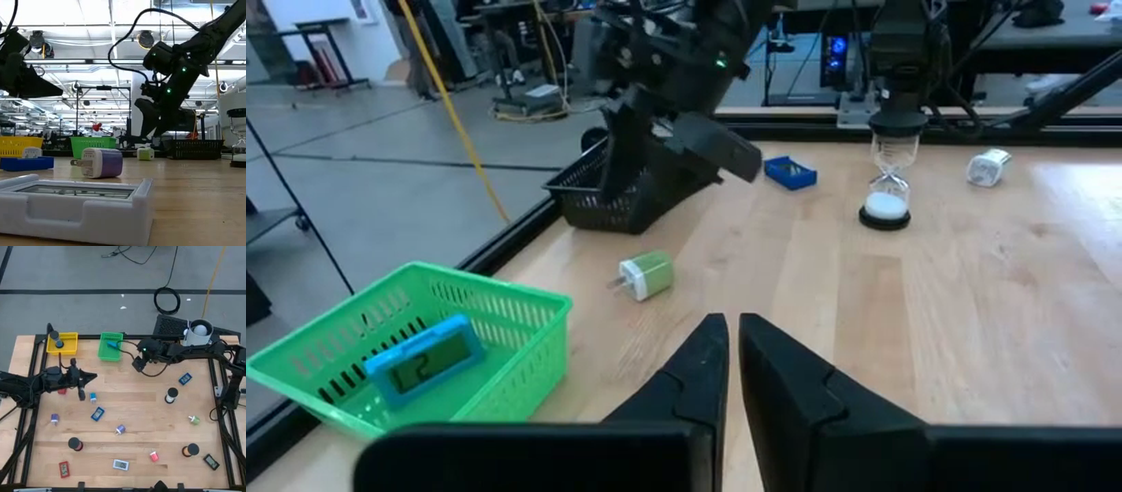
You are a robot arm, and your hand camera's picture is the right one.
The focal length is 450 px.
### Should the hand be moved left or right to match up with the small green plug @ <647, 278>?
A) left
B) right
A

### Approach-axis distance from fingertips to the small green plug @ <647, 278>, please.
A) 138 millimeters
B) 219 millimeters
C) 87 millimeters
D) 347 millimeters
B

